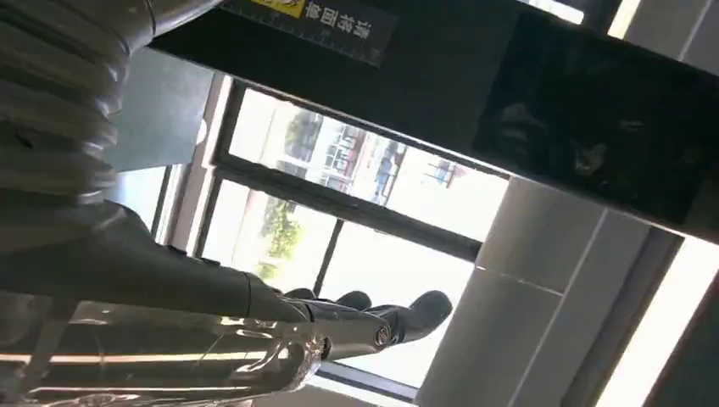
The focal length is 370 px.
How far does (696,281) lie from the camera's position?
1.488m

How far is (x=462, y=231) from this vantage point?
2804mm

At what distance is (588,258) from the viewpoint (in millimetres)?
2607

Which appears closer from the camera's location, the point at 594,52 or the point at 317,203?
the point at 594,52

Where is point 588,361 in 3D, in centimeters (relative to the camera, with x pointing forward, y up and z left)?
(274.1, -117.3, -172.4)

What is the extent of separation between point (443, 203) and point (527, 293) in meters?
0.905

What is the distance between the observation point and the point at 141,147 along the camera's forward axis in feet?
1.824

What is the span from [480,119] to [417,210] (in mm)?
2480

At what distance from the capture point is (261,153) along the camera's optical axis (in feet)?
8.912

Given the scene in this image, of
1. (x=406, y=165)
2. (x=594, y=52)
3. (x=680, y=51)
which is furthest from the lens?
(x=406, y=165)

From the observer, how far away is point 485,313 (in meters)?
2.726

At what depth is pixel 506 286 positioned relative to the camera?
267.7 cm

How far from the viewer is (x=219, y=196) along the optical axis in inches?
108.32

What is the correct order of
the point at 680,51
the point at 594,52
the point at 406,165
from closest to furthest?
the point at 594,52 < the point at 680,51 < the point at 406,165

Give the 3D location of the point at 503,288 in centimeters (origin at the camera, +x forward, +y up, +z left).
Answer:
(268.2, -60.4, -104.8)

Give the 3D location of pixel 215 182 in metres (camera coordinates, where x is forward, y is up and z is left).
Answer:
(2.679, 0.173, 1.057)

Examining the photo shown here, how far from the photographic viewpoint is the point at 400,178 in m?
2.748

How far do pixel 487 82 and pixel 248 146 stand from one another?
101.41 inches

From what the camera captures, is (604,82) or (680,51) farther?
(680,51)

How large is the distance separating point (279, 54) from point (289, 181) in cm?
244.6

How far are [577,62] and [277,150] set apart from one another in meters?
2.543

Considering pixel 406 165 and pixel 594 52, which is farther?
pixel 406 165

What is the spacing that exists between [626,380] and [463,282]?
126.0cm
